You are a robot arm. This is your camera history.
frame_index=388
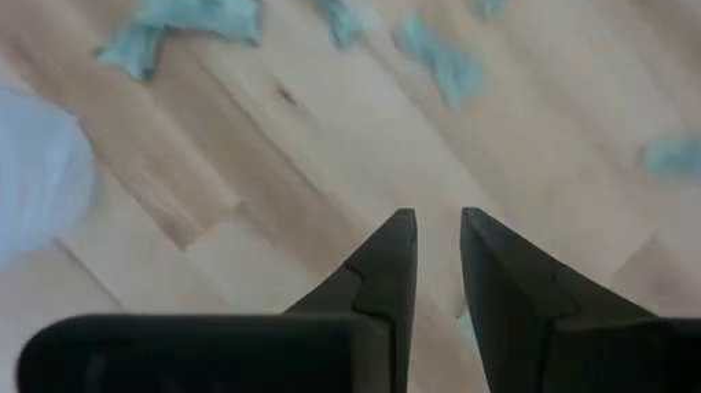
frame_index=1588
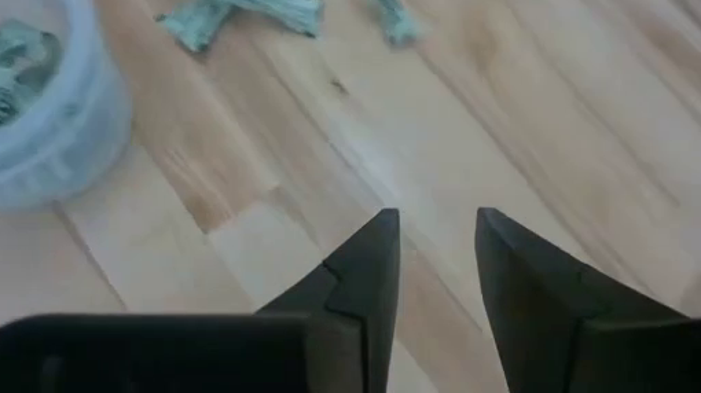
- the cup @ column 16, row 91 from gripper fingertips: 19.6 centimetres
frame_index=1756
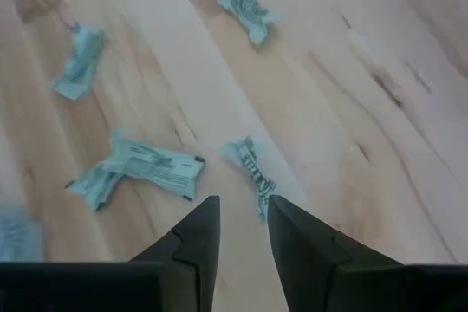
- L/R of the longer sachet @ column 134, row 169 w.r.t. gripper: left
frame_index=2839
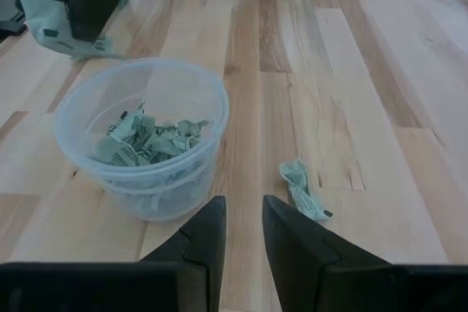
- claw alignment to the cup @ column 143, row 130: left: 6.3 centimetres, up: 0.4 centimetres
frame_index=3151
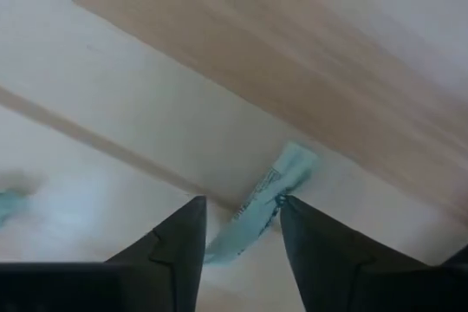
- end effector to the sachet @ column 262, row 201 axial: 0.8 centimetres
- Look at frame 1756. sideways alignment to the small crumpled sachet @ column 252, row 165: right: 0.9 centimetres
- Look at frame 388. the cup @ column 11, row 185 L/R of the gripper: left
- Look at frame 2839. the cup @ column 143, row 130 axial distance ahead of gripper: 9.8 centimetres
